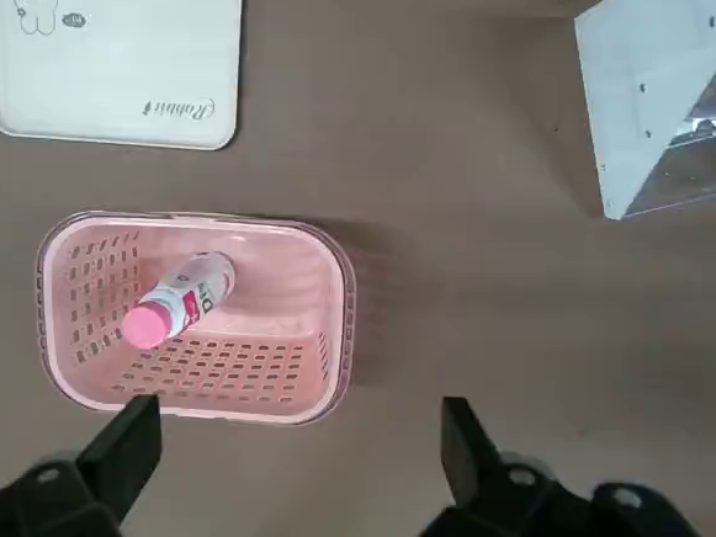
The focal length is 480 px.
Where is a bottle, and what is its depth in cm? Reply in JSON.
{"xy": [181, 302], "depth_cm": 45.0}
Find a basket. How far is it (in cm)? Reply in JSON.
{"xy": [199, 408], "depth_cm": 47.1}
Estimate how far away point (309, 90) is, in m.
0.573
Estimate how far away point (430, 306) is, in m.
0.613
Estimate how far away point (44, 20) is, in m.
0.568
